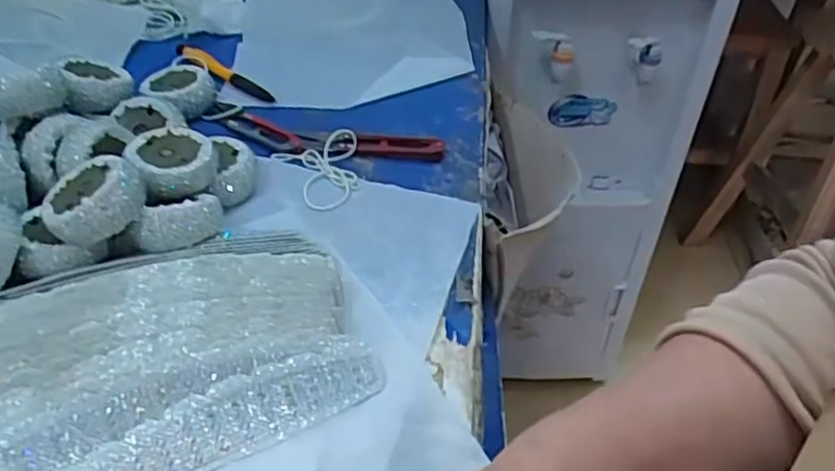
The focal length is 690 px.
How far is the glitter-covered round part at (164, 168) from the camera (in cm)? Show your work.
Edges: (123, 156), (217, 156)
Physical size parallel to the image plane ≈ 5.8 cm
Size in the image = 217 − 123 = 94 px
Distance = focal length × physical size / size in the image = 690 × 5.8 / 94 = 42.6 cm
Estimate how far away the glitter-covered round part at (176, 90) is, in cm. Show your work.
Edges: (152, 74), (212, 106)
Physical size parallel to the image plane ≈ 5.2 cm
Size in the image = √((212 − 152)² + (106 − 74)²) = 68 px
Distance = focal length × physical size / size in the image = 690 × 5.2 / 68 = 52.8 cm
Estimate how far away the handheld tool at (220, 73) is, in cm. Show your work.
Edges: (177, 46), (275, 101)
Physical size parallel to the image plane ≈ 9.2 cm
Size in the image = √((275 − 177)² + (101 − 46)²) = 112 px
Distance = focal length × physical size / size in the image = 690 × 9.2 / 112 = 56.7 cm
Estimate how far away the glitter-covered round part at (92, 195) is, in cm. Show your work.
Edges: (51, 234), (138, 170)
Physical size parallel to the image plane ≈ 5.9 cm
Size in the image = √((138 − 51)² + (234 − 170)²) = 108 px
Distance = focal length × physical size / size in the image = 690 × 5.9 / 108 = 37.7 cm
